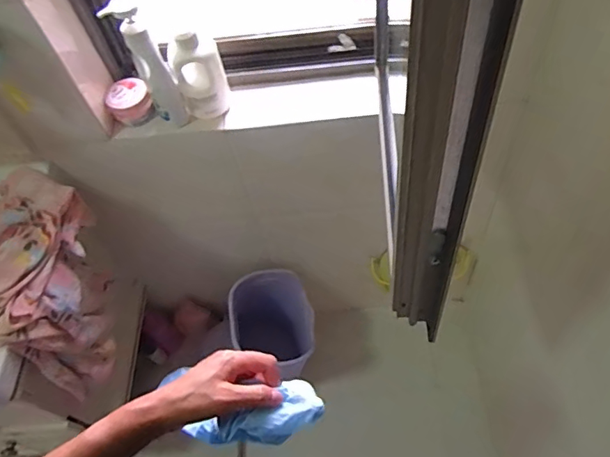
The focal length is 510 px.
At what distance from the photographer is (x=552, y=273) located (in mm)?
912

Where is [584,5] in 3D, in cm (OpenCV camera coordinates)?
(43.3, -34.6, 76.6)

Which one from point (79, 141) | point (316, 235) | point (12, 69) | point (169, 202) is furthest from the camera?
point (316, 235)

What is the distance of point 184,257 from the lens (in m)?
1.61

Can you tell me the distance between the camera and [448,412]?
5.445 feet

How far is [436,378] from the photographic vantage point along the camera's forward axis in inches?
66.97

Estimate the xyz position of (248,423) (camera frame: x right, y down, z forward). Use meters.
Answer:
(-0.056, 0.195, 0.507)

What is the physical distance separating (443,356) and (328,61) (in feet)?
3.60

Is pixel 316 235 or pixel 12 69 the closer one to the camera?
pixel 12 69

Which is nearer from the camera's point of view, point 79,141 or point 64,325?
point 64,325

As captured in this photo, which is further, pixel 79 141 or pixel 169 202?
pixel 169 202

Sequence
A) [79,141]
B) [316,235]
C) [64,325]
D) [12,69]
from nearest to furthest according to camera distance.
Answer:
[12,69] < [64,325] < [79,141] < [316,235]

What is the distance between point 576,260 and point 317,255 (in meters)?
1.10

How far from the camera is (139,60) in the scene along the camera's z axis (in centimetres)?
90.7

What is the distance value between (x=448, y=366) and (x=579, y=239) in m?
1.00

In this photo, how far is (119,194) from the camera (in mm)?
1340

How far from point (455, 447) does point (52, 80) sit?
1.51m

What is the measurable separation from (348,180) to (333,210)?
0.12 metres

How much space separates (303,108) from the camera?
3.410 ft

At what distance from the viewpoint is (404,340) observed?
5.859 ft

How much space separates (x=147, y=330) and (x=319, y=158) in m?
0.78

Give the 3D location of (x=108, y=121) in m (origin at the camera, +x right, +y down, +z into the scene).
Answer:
(-0.398, -0.218, 1.048)

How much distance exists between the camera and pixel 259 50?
103.2cm
